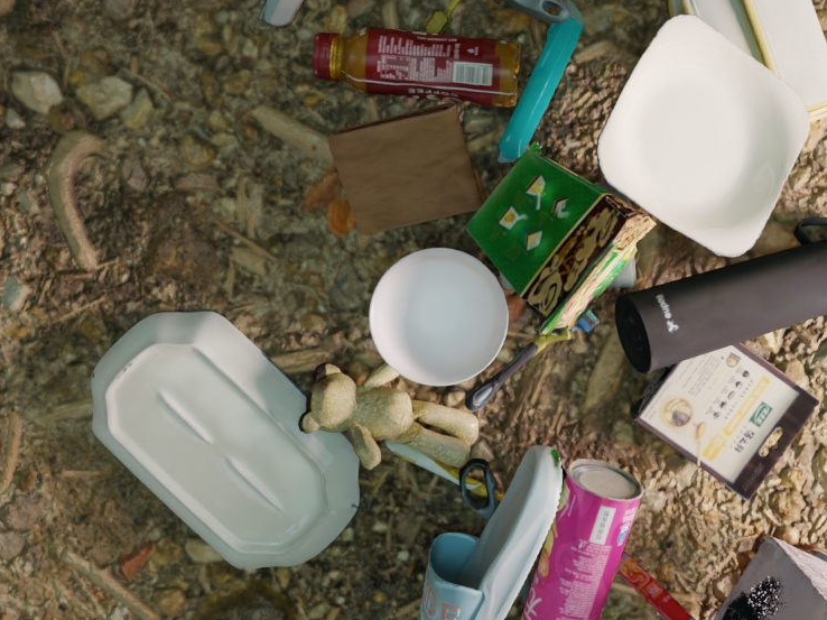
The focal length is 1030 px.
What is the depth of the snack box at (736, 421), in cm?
92.8
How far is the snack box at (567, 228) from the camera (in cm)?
80.2
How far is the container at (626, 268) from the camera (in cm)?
89.2
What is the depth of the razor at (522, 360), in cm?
93.1
